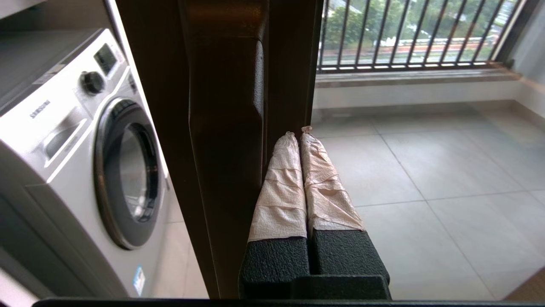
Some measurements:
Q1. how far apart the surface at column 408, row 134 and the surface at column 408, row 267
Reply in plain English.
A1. About 1.01 meters, straight-line.

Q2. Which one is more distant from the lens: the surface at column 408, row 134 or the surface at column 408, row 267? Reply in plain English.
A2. The more distant is the surface at column 408, row 134.

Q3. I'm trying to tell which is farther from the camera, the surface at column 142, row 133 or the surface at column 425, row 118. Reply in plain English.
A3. That's the surface at column 425, row 118.

